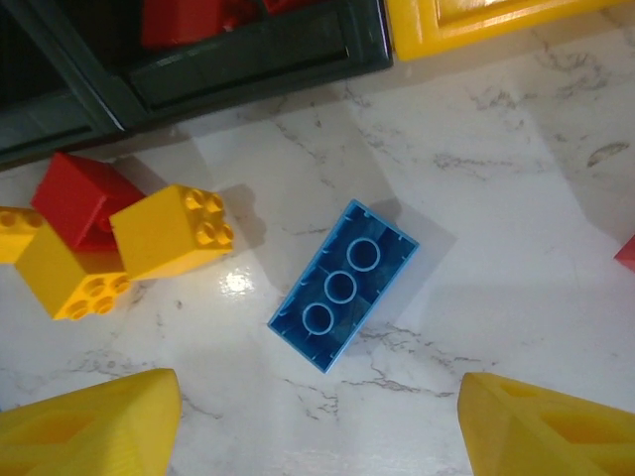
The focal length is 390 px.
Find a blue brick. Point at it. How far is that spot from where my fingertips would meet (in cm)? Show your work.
Where the fingertips would meet: pixel (319, 391), depth ≈ 9.3 cm
Blue brick: pixel (342, 286), depth ≈ 15.8 cm
Forward = object depth − fingertip depth = 15.8 − 9.3 = 6.5 cm
Right of the fingertips ≈ 1.0 cm
Down from the fingertips ≈ -1.8 cm
Straight-line distance = √(forward² + right² + down²) = √(6.5² + 1.0² + (-1.8)²) = 6.8 cm
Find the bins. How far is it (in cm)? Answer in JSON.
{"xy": [249, 59], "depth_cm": 15.1}
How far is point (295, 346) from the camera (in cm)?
15.8
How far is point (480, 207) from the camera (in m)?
0.160
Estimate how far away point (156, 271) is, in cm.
17.5
